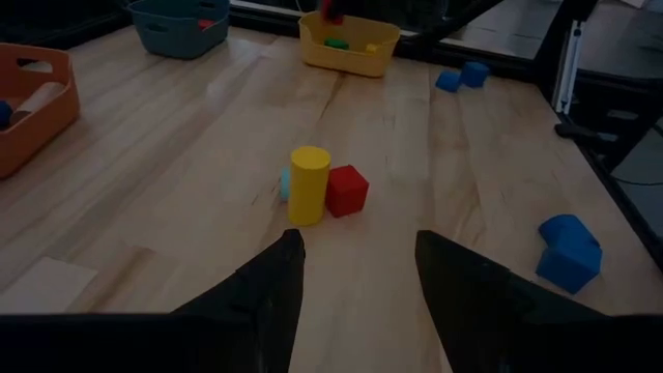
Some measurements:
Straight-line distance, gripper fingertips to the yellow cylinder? 140 mm
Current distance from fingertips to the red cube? 159 mm
